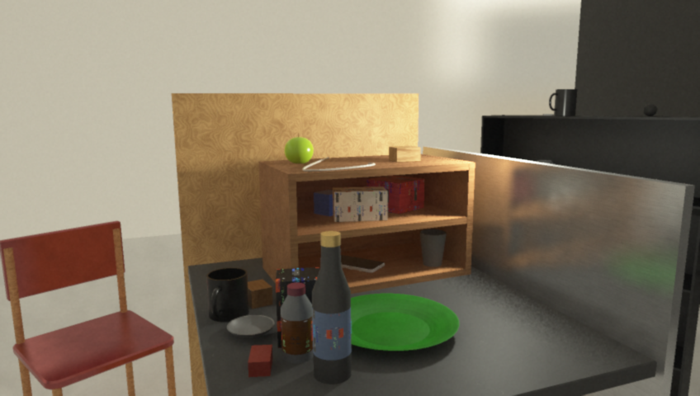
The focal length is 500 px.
[request] farther from camera: the plate seen at column 399, row 322 than the block seen at column 260, row 360? Reply YES or NO.
[reply] YES
[request] Can you tell how far the box seen at column 359, row 204 is from the camera? Tell me briefly.
[reply] 1.186 m or so.
[request] please estimate depth for the spot at column 102, row 261
Tell me briefly.
[reply] Maybe 2.036 m.
[request] depth of the spot at column 242, row 332
Tell me briefly.
[reply] Maybe 0.941 m.
